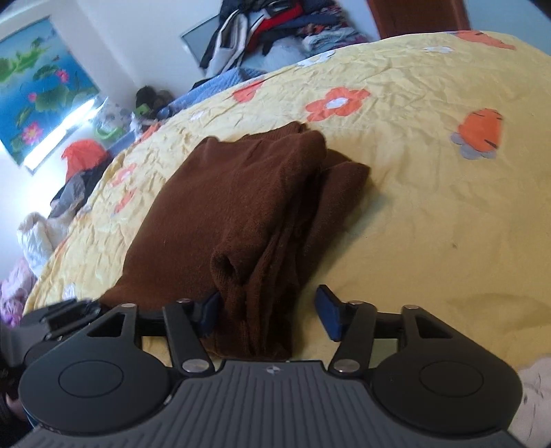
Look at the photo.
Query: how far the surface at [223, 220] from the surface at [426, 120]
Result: Looks like 22.6 centimeters.
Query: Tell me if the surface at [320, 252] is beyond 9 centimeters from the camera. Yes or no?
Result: Yes.
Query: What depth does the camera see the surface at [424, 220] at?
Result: I'd say 15.4 centimeters.
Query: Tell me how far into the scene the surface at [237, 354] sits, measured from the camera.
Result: I'd say 12.3 centimeters.
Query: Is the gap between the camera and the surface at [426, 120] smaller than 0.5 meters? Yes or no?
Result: Yes.
